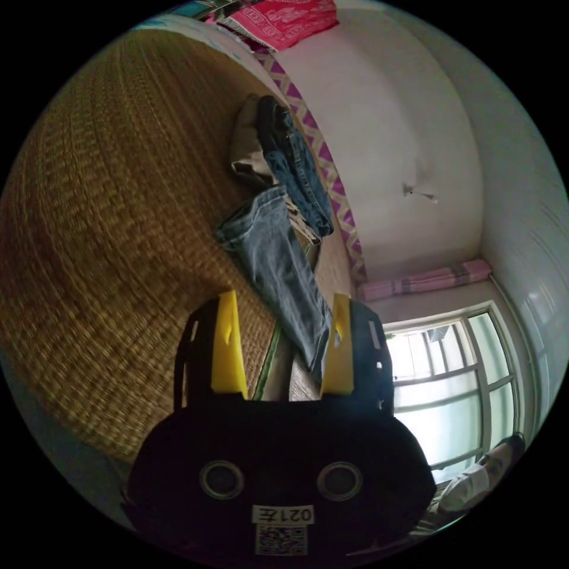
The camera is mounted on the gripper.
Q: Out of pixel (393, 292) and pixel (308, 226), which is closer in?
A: Pretty sure it's pixel (308, 226).
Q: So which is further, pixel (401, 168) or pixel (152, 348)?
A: Pixel (401, 168) sits farther back.
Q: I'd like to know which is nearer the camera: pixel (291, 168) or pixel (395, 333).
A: Pixel (291, 168) sits closer.
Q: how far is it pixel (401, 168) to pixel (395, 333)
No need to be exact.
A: It comes to 2244 millimeters.
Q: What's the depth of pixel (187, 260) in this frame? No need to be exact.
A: It's roughly 187 millimeters from the lens.
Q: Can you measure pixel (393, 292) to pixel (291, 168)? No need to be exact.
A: Around 2610 millimeters, point to point.
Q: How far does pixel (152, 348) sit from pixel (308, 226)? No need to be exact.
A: Looks like 549 millimeters.
